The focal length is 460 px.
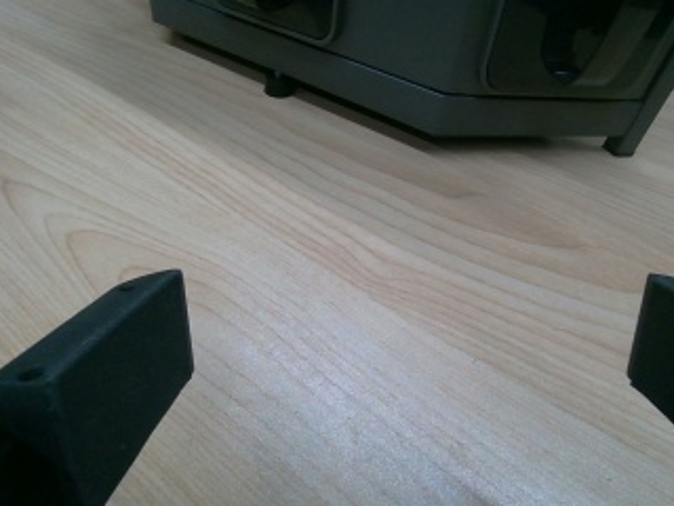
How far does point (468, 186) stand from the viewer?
0.870 ft

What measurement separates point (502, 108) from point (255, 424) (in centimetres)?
24.3

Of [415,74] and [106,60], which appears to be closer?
[415,74]

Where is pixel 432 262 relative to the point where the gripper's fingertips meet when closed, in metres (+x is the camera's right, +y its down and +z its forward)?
(0.028, -0.002, 0.100)

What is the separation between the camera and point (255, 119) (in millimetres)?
305

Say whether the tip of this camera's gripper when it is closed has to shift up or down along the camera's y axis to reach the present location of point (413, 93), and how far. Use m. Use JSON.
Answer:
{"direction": "up", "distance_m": 0.106}

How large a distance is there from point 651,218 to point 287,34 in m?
0.27

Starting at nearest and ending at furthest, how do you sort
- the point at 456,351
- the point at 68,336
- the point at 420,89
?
the point at 68,336 < the point at 456,351 < the point at 420,89

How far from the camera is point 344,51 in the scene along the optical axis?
30.5 centimetres

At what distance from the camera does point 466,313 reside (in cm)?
18.9

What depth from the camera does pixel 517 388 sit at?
162 mm

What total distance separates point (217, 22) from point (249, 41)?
3.4 cm

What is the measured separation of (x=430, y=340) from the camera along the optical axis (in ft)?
0.58

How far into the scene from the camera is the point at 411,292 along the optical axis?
0.20m

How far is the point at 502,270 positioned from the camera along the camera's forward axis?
0.693ft

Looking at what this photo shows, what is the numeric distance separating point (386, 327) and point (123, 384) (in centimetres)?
11.9

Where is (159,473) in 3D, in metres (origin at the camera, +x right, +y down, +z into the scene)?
(-0.050, 0.063, 0.133)

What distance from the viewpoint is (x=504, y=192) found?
264mm

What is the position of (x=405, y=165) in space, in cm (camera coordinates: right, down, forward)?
(4.2, -5.3, 27.7)

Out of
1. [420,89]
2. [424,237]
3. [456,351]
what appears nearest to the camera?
[456,351]

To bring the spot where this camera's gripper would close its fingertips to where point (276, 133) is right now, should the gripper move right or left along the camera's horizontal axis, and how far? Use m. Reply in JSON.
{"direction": "left", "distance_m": 0.054}

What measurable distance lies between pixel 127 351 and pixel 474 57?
25.6 centimetres

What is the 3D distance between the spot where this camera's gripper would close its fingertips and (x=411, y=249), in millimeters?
106

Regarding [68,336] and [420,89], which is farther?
[420,89]

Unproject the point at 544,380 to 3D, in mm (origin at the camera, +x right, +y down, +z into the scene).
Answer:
(78, 48, 166)

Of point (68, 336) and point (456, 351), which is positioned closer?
point (68, 336)
